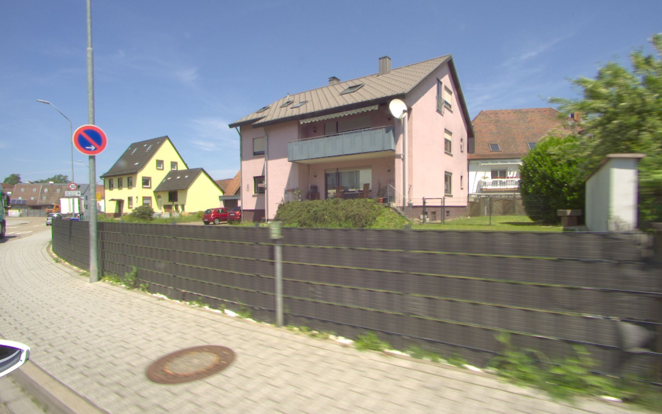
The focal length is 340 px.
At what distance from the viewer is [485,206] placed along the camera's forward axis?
32.5 m

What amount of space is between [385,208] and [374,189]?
3021 millimetres

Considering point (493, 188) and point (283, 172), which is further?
point (493, 188)

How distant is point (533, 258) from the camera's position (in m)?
2.72

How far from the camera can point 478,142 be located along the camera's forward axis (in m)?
41.4

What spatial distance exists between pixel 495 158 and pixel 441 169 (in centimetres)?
1963

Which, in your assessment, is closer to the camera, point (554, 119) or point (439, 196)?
point (554, 119)

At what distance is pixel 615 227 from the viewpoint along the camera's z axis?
490 cm

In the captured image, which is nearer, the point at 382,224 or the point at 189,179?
the point at 382,224

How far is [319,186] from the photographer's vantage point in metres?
22.4

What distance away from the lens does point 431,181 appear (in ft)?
69.9

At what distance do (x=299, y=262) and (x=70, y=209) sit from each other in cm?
6944

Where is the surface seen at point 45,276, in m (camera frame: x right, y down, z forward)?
(-6.45, 1.51, 7.73)

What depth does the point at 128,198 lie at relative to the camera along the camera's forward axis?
51.5m

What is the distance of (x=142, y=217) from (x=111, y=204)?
27578 millimetres

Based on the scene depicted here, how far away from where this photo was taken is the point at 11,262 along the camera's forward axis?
10045 mm

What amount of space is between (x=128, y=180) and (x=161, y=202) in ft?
18.7

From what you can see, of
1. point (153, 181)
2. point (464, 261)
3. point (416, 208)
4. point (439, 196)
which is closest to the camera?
point (464, 261)

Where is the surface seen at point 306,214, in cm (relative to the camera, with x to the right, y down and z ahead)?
(-126, 37, 1798)

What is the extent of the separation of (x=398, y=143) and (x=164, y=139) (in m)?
46.4

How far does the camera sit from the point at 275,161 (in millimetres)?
23145

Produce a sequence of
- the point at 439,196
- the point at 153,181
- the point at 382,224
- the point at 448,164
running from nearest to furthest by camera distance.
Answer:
the point at 382,224
the point at 439,196
the point at 448,164
the point at 153,181

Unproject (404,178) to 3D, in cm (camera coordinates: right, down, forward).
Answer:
(380, -140, 1757)
